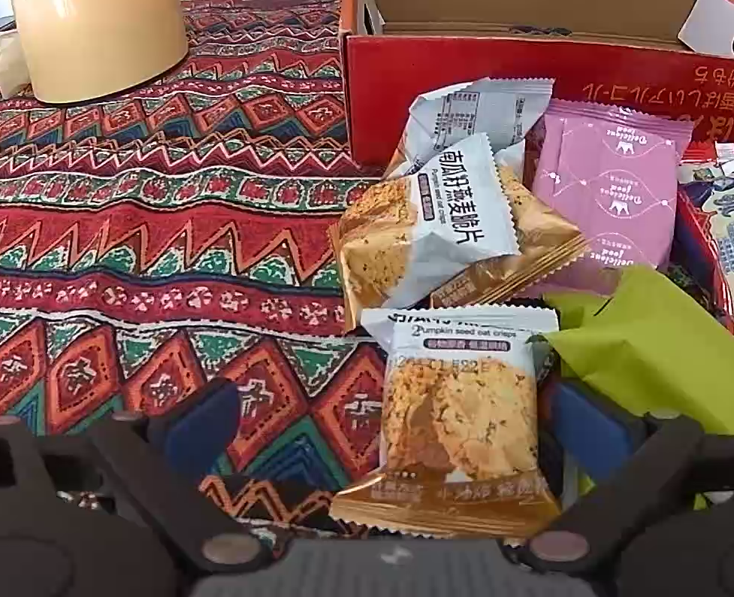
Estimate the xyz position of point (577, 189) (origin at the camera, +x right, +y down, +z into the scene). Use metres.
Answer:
(0.083, -0.042, 0.207)

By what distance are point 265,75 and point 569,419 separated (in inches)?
12.54

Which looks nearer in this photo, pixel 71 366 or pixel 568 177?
pixel 71 366

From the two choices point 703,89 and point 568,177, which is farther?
point 703,89

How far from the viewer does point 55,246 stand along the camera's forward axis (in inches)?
9.61

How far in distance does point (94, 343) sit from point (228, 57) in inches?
11.78

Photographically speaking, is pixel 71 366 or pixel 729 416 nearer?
pixel 729 416

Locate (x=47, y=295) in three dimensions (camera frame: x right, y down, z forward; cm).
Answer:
(-14.1, 0.2, 22.0)

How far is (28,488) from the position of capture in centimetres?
6.8

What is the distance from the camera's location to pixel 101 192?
277mm

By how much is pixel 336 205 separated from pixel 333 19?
277mm

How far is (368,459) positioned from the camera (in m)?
0.167

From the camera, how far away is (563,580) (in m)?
0.055

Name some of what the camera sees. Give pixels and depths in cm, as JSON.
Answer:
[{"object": "red cardboard box", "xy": [480, 59], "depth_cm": 23.2}, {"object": "desk", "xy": [105, 234], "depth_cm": 24.3}, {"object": "pumpkin seed oat crisp packet", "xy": [456, 426], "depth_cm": 14.3}]

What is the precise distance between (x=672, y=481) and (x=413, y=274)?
126 mm

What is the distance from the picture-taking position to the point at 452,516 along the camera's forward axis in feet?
0.450

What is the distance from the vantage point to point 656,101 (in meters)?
0.244

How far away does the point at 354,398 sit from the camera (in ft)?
0.602
